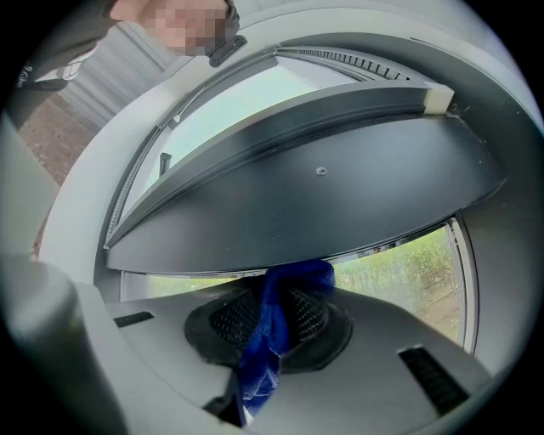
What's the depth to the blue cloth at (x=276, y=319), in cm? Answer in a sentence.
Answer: Seen from the camera, the blue cloth at (x=276, y=319) lies at a depth of 9.3 cm.
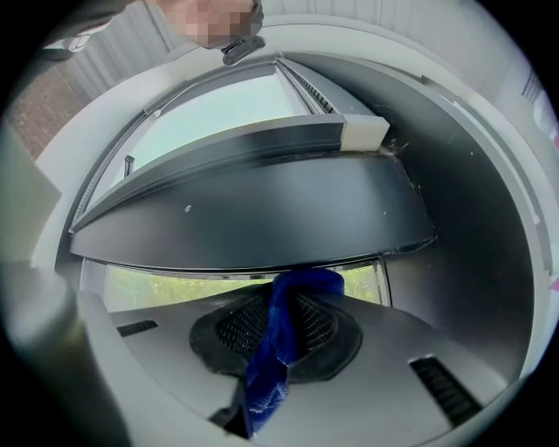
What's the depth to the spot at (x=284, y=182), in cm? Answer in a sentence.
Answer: Seen from the camera, the spot at (x=284, y=182) lies at a depth of 8.3 cm.
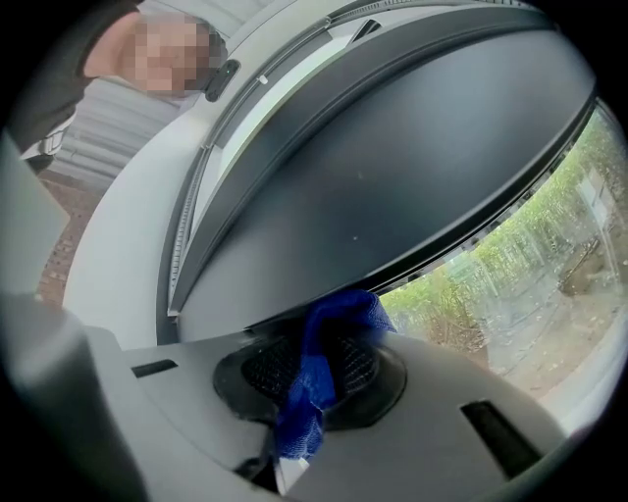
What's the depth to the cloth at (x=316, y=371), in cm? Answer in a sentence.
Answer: Seen from the camera, the cloth at (x=316, y=371) lies at a depth of 8.8 cm.
